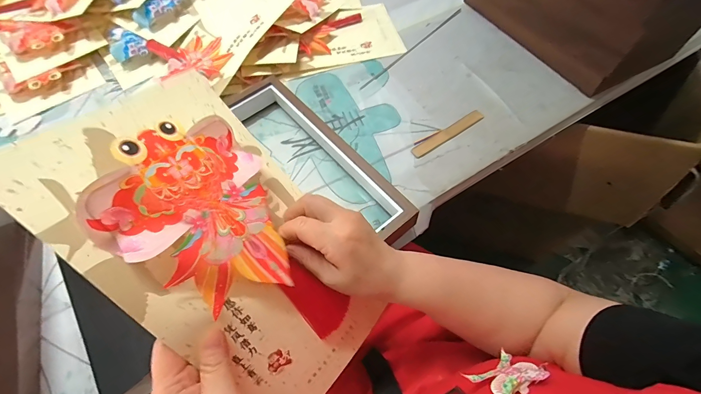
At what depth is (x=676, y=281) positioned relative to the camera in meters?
1.010

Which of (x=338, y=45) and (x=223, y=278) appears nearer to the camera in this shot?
(x=223, y=278)

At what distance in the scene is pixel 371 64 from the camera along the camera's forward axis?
2.018ft

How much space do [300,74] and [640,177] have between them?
664mm

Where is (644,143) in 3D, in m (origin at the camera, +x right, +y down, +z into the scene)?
(0.503, -0.092, 0.539)

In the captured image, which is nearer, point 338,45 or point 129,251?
point 129,251

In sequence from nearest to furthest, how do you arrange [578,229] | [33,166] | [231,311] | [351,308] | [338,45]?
[33,166] < [231,311] < [351,308] < [338,45] < [578,229]

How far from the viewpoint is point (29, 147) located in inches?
7.91

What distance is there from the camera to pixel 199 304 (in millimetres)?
238

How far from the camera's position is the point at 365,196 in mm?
459

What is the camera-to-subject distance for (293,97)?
519mm

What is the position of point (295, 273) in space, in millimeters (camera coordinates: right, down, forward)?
(-50, 70, 288)

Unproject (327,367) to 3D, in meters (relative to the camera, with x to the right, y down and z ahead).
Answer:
(-0.023, 0.172, 0.318)

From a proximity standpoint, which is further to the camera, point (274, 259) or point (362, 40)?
point (362, 40)

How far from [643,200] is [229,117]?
760 millimetres

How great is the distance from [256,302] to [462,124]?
0.423 metres

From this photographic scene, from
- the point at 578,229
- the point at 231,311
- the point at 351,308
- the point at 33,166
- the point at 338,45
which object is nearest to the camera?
the point at 33,166

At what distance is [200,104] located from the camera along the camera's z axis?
286mm

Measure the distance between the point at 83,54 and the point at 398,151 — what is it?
2.275 feet

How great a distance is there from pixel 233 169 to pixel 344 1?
0.621 metres

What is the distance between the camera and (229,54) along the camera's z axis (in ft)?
1.914

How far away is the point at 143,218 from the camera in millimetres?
222

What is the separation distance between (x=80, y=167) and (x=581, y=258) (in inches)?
49.60
